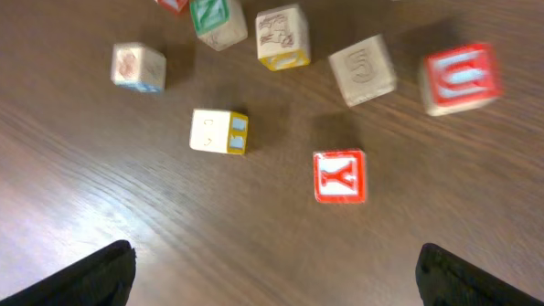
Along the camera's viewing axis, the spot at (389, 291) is 198 mm out.
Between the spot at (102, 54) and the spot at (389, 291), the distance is 334 mm.
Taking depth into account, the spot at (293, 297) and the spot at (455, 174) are 141 mm apart.
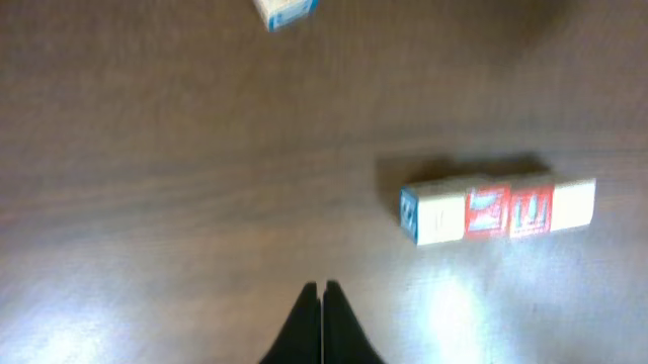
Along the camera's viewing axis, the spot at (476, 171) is 231 mm out.
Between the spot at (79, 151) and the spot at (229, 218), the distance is 95 mm.
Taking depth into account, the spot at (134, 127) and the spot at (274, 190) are 91 mm apart.
